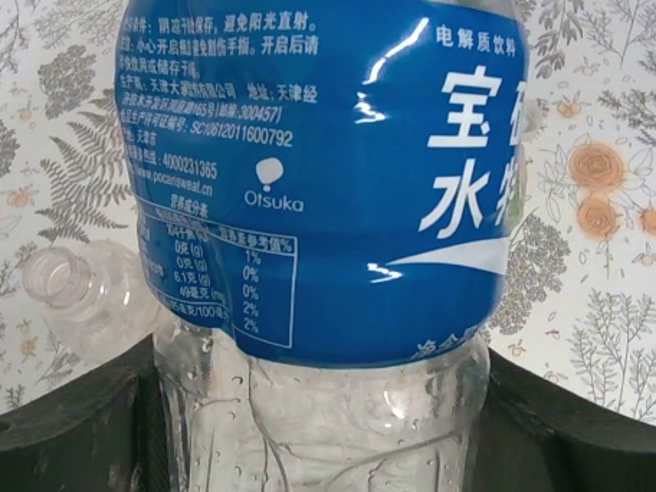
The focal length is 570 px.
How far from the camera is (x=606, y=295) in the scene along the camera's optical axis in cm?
39.0

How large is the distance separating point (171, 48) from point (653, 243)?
415 millimetres

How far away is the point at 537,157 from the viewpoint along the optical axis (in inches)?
16.89

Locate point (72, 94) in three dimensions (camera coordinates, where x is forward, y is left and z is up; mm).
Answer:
(473, 218, 129)

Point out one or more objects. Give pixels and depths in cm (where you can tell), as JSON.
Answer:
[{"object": "blue-label bottle", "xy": [318, 183], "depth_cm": 6.6}, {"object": "plain clear bottle", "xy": [79, 289]}]

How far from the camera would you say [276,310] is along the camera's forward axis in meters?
0.072

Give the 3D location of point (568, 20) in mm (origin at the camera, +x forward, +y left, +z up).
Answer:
(472, -199, 186)

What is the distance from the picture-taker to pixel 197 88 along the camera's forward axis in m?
0.070

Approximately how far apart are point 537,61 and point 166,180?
0.449 metres

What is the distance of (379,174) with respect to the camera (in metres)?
0.066

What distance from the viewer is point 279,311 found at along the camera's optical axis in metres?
0.072

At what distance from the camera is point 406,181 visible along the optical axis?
0.067 m

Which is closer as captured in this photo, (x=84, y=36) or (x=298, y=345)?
(x=298, y=345)

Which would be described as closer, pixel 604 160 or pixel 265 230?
pixel 265 230

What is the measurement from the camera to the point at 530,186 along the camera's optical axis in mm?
421

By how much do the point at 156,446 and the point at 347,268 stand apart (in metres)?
0.059

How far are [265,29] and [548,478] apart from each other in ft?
0.203

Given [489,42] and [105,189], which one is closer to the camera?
[489,42]
